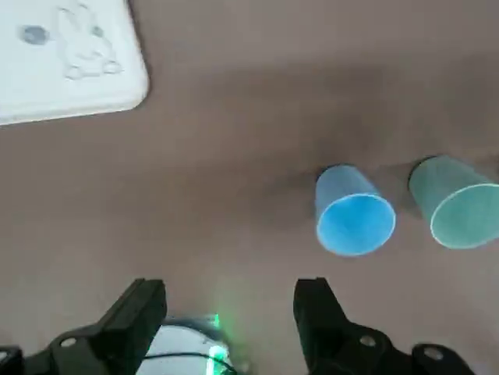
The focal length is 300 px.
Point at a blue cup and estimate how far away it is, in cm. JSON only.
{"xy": [352, 209], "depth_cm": 36.5}
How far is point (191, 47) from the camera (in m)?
0.30
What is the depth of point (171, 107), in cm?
32.8
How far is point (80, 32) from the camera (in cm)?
29.1
